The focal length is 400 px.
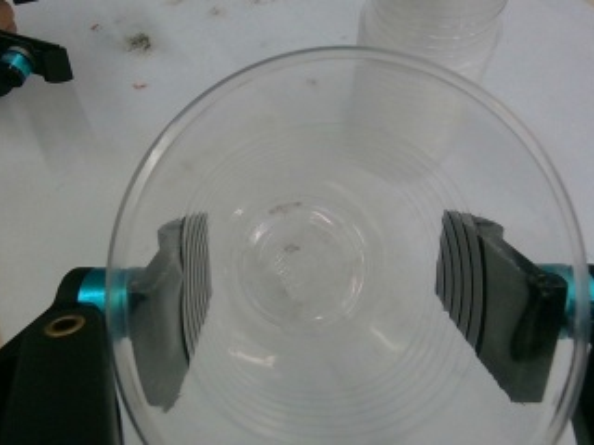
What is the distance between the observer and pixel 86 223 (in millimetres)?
252

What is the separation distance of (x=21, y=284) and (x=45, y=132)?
12.2 centimetres

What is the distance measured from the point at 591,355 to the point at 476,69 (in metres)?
0.172

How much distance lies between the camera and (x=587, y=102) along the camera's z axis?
0.293 metres

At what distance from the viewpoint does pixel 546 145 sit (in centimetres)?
27.4

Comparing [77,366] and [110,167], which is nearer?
[77,366]

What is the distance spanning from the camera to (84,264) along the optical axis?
0.241 meters

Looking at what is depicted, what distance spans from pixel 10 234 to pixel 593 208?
362 millimetres

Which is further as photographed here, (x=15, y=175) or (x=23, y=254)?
(x=15, y=175)

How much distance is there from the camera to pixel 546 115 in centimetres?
28.7

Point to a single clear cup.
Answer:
(344,251)

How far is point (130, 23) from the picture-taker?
355mm

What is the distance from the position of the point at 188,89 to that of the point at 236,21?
0.090m

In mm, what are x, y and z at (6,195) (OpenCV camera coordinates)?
(-197, -18, 264)

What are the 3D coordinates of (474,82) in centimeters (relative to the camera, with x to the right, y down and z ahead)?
(8.8, -7.0, 20.3)

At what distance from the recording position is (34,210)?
0.258m

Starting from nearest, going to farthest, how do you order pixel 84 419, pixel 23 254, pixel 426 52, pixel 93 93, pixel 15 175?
pixel 84 419 < pixel 426 52 < pixel 23 254 < pixel 15 175 < pixel 93 93

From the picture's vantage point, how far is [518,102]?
0.294m
